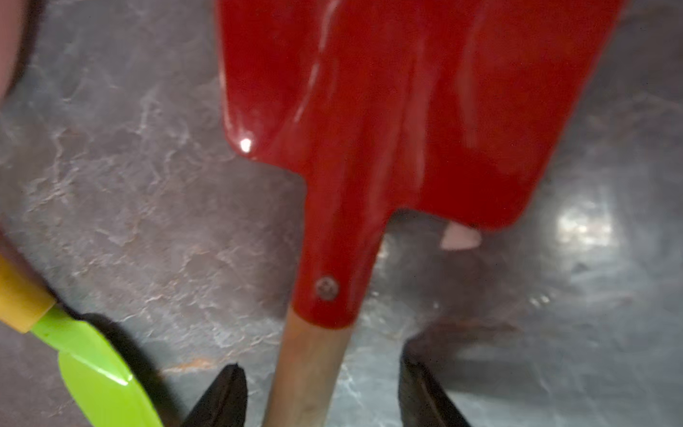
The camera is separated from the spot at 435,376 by 99 mm.
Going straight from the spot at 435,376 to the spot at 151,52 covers 116 mm.
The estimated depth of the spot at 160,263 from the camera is 116 mm.
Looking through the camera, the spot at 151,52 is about 81 mm away.
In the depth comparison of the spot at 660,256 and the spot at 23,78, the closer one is the spot at 660,256.
